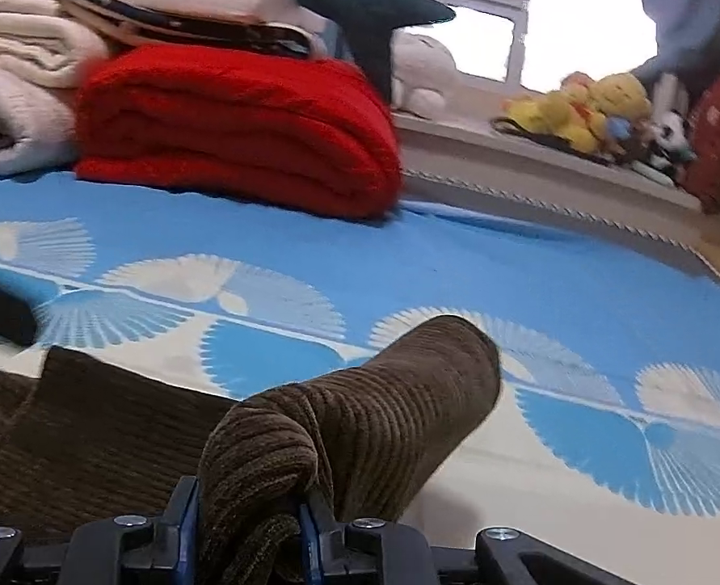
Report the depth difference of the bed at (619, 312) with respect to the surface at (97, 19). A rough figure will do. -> Around -0.16 m.
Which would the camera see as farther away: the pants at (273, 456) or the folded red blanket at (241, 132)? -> The folded red blanket.
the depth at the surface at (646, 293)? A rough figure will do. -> Around 0.97 m.
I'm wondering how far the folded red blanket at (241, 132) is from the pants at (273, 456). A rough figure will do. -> Around 0.91 m.
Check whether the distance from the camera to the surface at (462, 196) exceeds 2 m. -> No.
